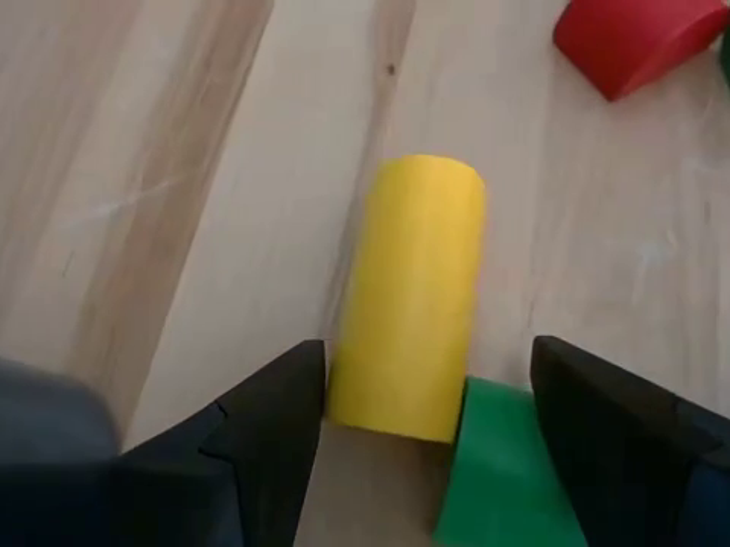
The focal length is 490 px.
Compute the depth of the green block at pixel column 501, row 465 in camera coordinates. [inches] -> Its depth is about 3.5 inches.
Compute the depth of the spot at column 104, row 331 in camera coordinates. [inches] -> Its depth is about 4.9 inches.
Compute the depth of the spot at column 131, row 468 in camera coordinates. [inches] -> Its depth is about 1.6 inches.
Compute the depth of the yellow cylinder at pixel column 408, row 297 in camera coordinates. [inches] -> Its depth is about 3.9 inches.
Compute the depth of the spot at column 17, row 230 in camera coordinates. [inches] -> Its depth is about 5.4 inches.
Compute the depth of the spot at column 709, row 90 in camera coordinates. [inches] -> Its depth is about 5.1 inches.
